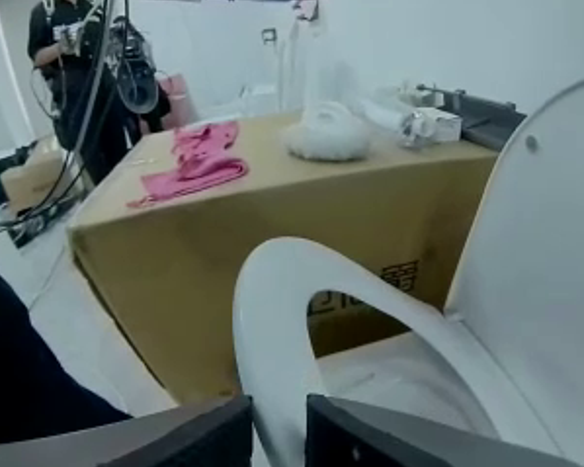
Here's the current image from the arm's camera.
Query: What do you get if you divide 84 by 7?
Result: Twelve
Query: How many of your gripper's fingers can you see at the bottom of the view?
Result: Two
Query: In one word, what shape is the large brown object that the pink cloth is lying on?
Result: Rectangular
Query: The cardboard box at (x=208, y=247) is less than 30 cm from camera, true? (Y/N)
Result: N
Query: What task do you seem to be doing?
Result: Moving a toilet seat
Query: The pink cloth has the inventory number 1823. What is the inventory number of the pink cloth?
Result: 1823
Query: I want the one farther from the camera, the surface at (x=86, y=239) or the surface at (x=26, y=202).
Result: the surface at (x=26, y=202)
